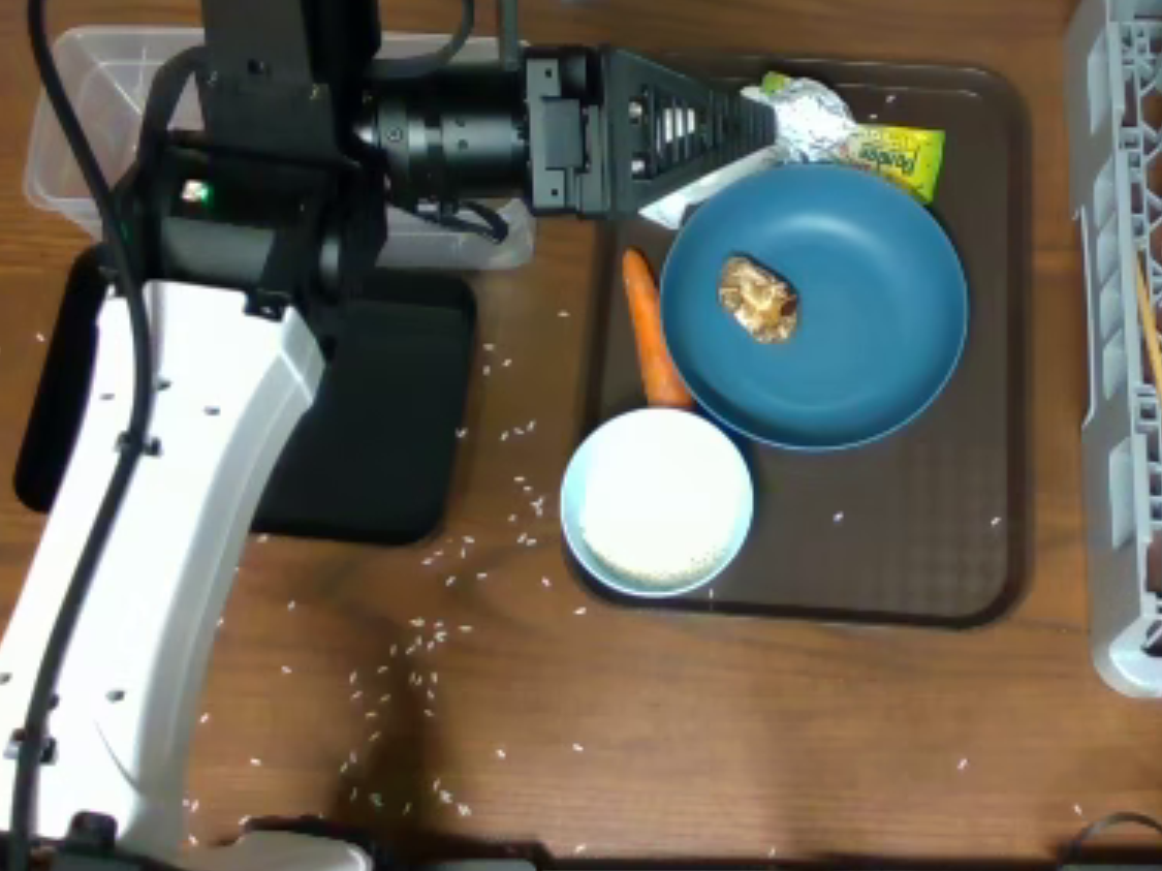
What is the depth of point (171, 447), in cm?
44.7
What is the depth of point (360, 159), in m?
0.53
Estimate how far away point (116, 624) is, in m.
0.42
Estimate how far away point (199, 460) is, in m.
0.45
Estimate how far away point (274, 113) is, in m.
0.51
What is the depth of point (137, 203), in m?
0.49
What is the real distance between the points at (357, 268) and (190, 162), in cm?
6.8
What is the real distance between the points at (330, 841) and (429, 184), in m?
0.34
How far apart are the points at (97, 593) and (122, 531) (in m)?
0.02
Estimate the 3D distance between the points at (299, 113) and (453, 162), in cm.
6.6
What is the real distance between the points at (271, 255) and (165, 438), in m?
0.07
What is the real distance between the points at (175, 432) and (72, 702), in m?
0.09
